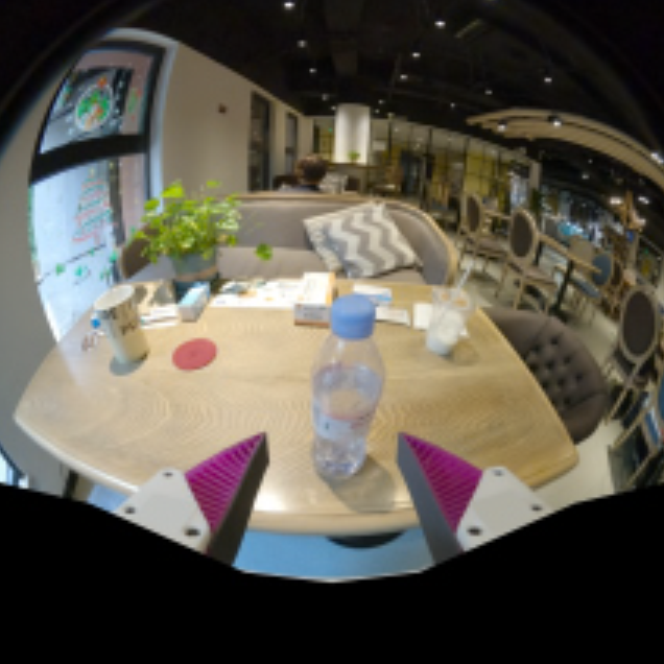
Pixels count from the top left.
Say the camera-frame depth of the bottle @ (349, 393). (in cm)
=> About 20.9 centimeters
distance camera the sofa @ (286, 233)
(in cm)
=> About 155.8 centimeters
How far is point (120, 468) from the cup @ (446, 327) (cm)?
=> About 58.4 centimeters
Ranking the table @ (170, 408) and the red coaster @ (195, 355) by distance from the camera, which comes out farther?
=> The red coaster
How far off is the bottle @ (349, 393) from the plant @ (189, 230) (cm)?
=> About 56.0 centimeters
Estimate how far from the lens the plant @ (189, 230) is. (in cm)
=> About 54.4 centimeters
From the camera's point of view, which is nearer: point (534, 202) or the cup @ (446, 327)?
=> The cup @ (446, 327)
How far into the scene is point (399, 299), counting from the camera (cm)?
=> About 68.1 centimeters
